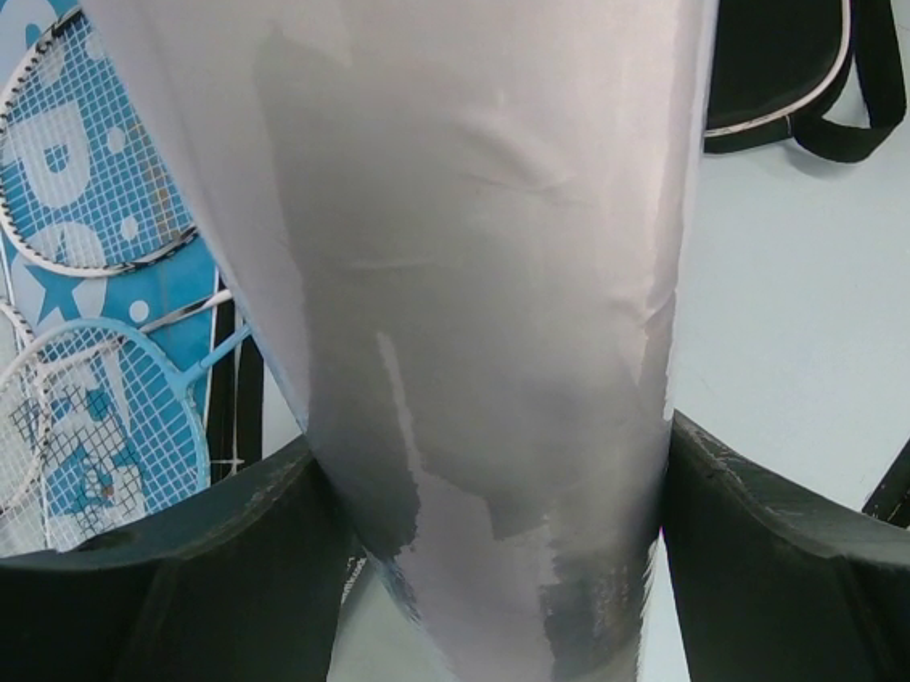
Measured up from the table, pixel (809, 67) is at 23 mm.
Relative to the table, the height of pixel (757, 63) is 18 mm.
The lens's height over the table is 353 mm.
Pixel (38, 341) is 16 mm above the table.
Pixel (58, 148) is 0 mm above the table.
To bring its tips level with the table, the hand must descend 211 mm.
